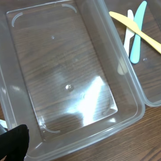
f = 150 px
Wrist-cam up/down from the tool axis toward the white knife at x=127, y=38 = Up.
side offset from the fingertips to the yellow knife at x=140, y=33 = 9.4 cm to the right.
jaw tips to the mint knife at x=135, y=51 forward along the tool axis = 26.2 cm.
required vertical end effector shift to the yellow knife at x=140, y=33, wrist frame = 2.2 cm up.
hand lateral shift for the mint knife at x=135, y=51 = 8.0 cm to the right.
